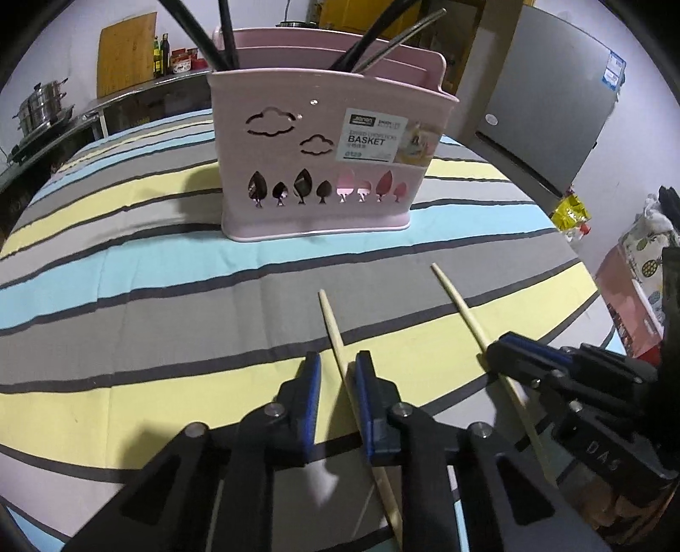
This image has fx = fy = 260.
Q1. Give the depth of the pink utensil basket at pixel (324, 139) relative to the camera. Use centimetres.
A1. Roughly 12.5 centimetres from the viewpoint.

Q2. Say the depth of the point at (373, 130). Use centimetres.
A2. Maybe 12.6 centimetres.

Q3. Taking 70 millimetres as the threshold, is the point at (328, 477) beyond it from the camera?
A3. yep

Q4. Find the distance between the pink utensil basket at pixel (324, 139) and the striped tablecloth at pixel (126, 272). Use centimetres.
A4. Best guess: 14.9 centimetres.

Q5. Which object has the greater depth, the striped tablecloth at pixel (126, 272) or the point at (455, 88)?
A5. That would be the point at (455, 88).

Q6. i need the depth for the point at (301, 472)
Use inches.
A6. Maybe 3.7 inches.

